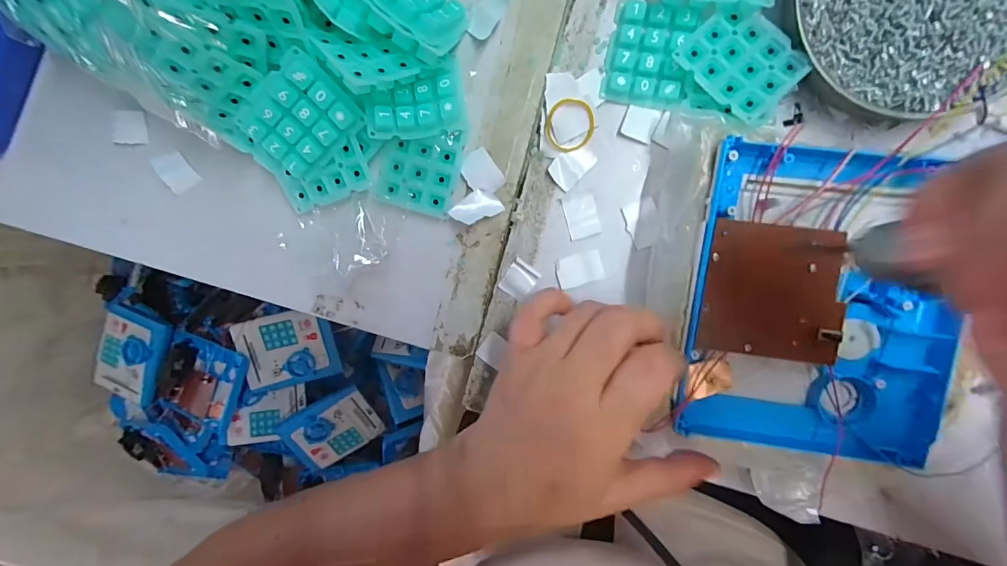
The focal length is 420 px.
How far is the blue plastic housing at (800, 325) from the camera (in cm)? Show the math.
Edge pixels: (854, 153), (808, 453)
True size ≈ 16.5 cm
Apparent size = √((854 - 808)² + (453 - 153)²) = 304 px
Distance = focal length · true size / apparent size = 420 · 16.5 / 304 = 22.8 cm
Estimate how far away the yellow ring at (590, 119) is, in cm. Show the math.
Edge pixels: (569, 97), (569, 152)
True size ≈ 3.4 cm
Apparent size = 152 - 97 = 55 px
Distance = focal length · true size / apparent size = 420 · 3.4 / 55 = 26.0 cm
